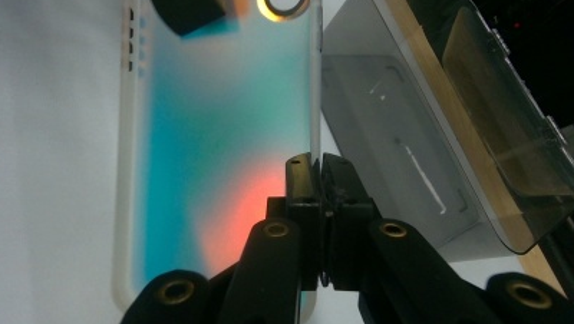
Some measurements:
depth of the point at <281, 251> - 6.4 cm
depth of the point at <375, 243> - 6.7 cm
depth of the point at <467, 220> - 20.3 cm
depth of the point at <96, 142> - 19.9 cm
depth of the point at <468, 174> - 37.1 cm
depth of the point at <42, 149> - 18.4 cm
measured depth of the point at <448, 119> - 37.8 cm
